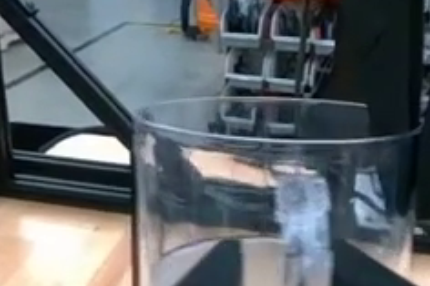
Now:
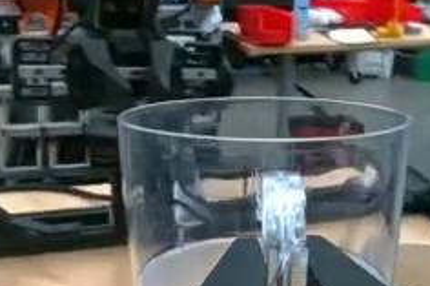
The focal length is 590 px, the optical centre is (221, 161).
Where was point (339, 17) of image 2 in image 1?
out of view
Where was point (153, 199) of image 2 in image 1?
moved
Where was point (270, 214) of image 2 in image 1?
moved
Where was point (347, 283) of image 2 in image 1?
on the gripper
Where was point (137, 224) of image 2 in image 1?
moved
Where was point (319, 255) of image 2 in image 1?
on the gripper
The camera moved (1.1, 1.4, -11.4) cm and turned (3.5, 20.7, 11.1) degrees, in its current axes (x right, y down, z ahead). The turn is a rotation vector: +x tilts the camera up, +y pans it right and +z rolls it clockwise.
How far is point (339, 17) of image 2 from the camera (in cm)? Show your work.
Match in image 1: out of view, so can't triangulate
Depth by eye ≈ 256.7 cm
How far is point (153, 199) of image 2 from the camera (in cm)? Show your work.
Match in image 1: it moved, so can't triangulate
Depth by eye ≈ 13.2 cm
